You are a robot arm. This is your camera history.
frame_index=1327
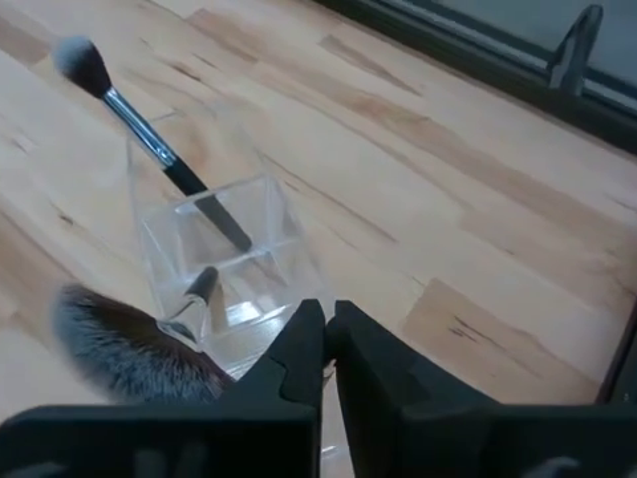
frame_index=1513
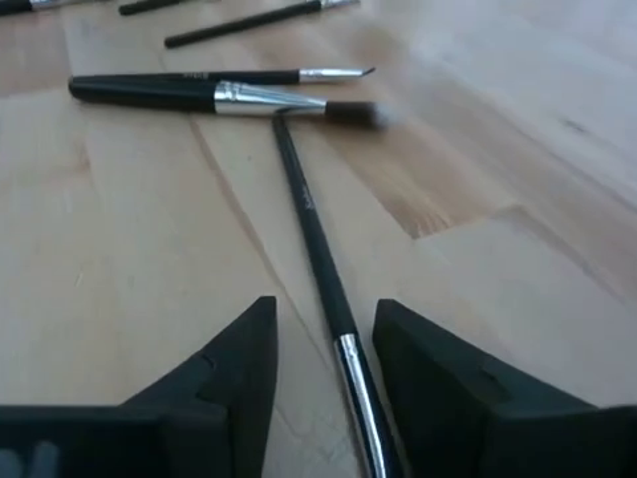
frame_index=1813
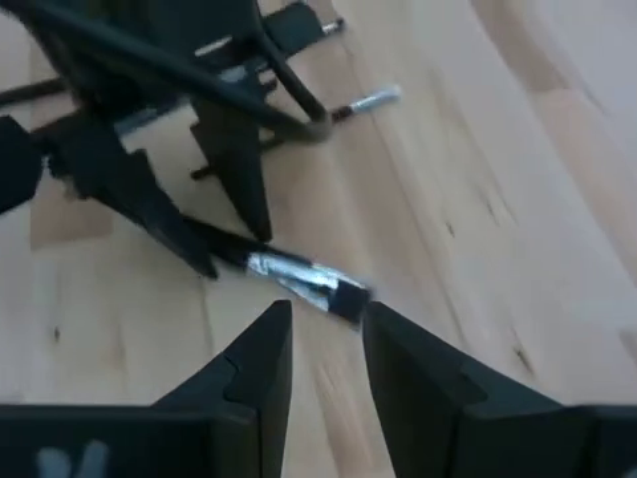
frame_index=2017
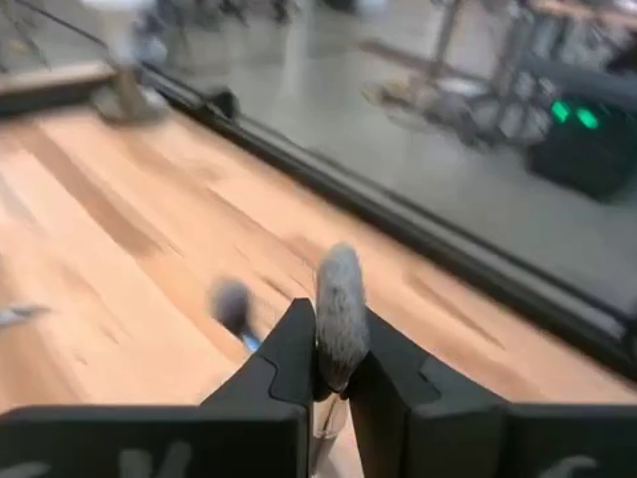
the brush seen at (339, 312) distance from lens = 8.2 cm
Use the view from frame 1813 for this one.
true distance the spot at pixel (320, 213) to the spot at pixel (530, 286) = 11.5 cm
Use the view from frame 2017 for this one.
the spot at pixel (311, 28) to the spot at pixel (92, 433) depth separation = 419.6 cm
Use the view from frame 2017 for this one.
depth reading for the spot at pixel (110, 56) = 56.4 cm
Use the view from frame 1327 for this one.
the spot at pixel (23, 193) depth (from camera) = 28.1 cm
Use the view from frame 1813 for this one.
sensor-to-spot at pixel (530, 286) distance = 22.9 cm
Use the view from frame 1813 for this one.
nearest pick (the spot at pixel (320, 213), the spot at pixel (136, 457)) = The spot at pixel (136, 457)
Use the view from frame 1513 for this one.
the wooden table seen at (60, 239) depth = 14.6 cm
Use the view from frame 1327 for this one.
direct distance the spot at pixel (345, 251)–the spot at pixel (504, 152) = 14.8 cm
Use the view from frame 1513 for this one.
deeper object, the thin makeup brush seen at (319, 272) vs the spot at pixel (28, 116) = The spot at pixel (28, 116)
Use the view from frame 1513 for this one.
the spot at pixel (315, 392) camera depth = 10.9 cm
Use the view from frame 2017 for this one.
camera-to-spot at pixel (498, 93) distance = 281.1 cm
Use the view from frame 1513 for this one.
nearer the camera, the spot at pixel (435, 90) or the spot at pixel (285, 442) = The spot at pixel (285, 442)
